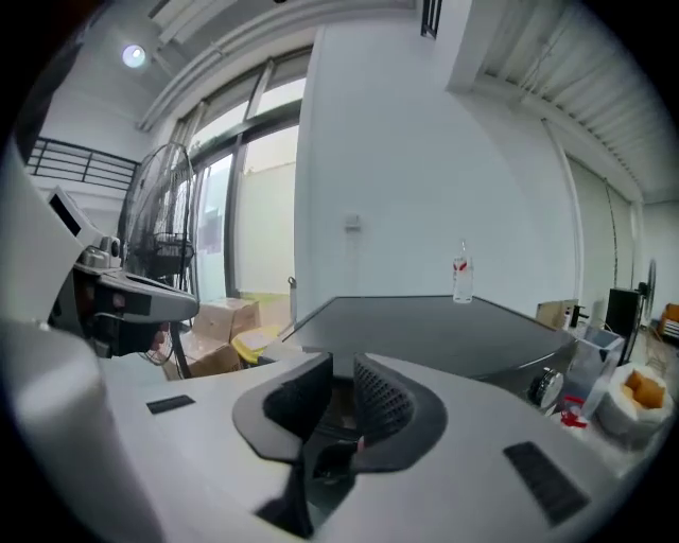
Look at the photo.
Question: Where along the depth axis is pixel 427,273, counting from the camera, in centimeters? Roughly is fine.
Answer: 90 cm

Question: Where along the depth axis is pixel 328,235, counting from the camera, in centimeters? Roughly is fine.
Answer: 100 cm

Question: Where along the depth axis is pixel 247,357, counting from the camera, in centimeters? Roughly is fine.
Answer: 74 cm

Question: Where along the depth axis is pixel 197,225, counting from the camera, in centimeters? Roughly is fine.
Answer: 161 cm

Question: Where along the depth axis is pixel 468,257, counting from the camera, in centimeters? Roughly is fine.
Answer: 47 cm

